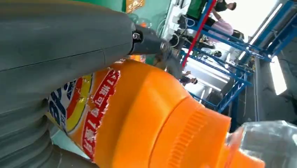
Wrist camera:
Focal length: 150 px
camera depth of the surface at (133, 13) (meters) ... 0.511
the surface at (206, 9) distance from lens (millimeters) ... 1584
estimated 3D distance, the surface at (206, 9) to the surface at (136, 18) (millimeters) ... 1353
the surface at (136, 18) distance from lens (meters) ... 0.533
